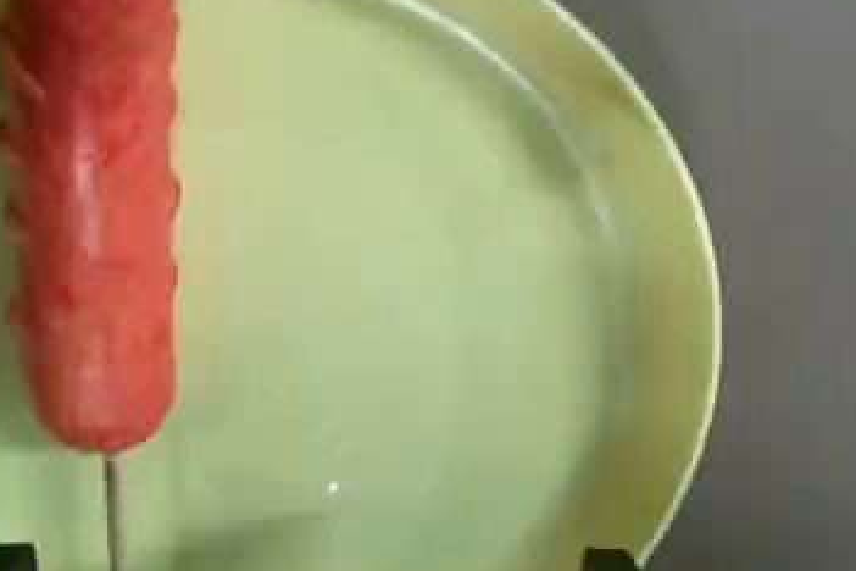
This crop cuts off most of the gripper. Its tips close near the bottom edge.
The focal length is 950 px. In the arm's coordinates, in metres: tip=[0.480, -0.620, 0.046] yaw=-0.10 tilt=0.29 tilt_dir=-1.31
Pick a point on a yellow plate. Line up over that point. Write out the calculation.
Yellow plate: pixel (386, 394)
Going straight down, the gripper lands at: (306, 421)
Gap right in the picture ≈ 0.017 m
Gap up in the picture ≈ 0.006 m
Picture right, in the arm's axes = (cos(yaw), sin(yaw)) = (cos(-0.10), sin(-0.10)) = (0.995, -0.100)
Picture up, in the arm's axes = (-sin(yaw), cos(yaw)) = (0.100, 0.995)
Move = gap right × picture right + gap up × picture up = 0.017 × (0.995, -0.100) + 0.006 × (0.100, 0.995) = (0.018, 0.004) m
Target = tip + move = (0.480, -0.620) + (0.018, 0.004) = (0.498, -0.616) m
Length of the move = √(0.018² + 0.004²) = 0.018 m
Lined up already (within 0.02 m)? 0.018 < 0.02, so yes
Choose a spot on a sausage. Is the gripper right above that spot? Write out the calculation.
Sausage: pixel (93, 172)
Going straight down, the gripper lands at: (306, 421)
Gap right in the picture ≈ -0.030 m
Gap up in the picture ≈ 0.066 m
Picture right, in the arm's axes = (cos(yaw), sin(yaw)) = (cos(-0.10), sin(-0.10)) = (0.995, -0.100)
Picture up, in the arm's axes = (-sin(yaw), cos(yaw)) = (0.100, 0.995)
Move = gap right × picture right + gap up × picture up = -0.030 × (0.995, -0.100) + 0.066 × (0.100, 0.995) = (-0.023, 0.069) m
Target = tip + move = (0.480, -0.620) + (-0.023, 0.069) = (0.457, -0.551) m
Length of the move = √((-0.023)² + 0.069²) = 0.073 m
Lined up (within 0.02 m)? 0.073 ≥ 0.02, so no
